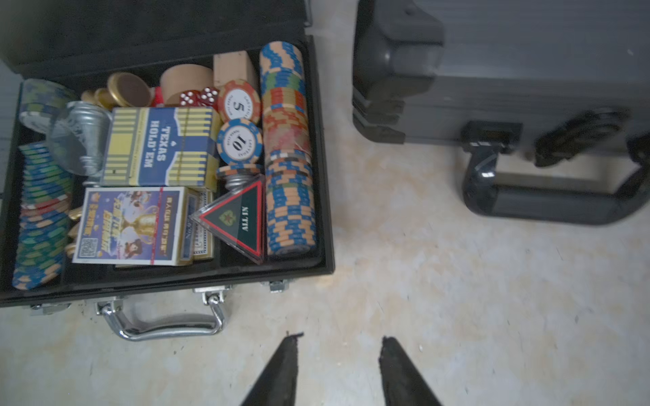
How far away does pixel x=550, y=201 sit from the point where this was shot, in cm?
Roughly 17.5 cm.
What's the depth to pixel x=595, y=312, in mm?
I'd estimate 181 mm.
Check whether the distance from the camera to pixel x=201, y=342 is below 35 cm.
yes
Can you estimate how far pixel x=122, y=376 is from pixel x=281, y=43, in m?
About 0.301 m apart.
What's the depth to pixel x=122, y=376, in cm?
Close to 19.8 cm.
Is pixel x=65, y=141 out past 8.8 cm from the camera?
yes
